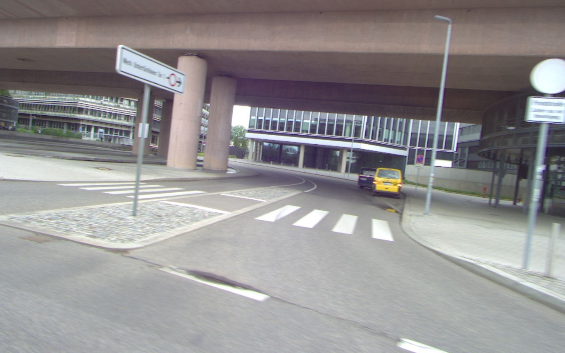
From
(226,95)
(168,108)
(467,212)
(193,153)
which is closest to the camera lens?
(467,212)

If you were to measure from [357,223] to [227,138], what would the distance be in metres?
19.8

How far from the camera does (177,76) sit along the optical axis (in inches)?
331

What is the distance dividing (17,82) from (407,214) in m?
58.3

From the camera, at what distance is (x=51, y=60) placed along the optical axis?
32384 millimetres

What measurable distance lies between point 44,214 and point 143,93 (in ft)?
132

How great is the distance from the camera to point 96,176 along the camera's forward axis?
14.9 m

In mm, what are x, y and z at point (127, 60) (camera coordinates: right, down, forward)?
(-2971, -2151, 6893)

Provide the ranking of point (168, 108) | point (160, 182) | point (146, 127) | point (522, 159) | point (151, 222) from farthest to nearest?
point (168, 108), point (146, 127), point (522, 159), point (160, 182), point (151, 222)

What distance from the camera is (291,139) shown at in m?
70.0

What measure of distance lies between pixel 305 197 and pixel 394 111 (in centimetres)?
2409

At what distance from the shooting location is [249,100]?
137ft

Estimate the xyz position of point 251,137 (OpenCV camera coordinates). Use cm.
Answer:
(-624, -747, 7340)

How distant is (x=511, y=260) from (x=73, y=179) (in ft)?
45.3

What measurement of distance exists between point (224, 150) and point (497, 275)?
80.6 ft

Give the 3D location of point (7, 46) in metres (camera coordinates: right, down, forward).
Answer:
(-23.21, -10.53, 29.81)

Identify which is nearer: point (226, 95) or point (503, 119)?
point (503, 119)

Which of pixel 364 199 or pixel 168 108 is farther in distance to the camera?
pixel 168 108

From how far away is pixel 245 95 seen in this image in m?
39.3

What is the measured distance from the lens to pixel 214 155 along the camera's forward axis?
28.9m

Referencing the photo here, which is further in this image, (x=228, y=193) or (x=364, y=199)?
(x=364, y=199)

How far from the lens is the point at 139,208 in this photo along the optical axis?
28.7 ft

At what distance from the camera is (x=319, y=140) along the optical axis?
67793mm
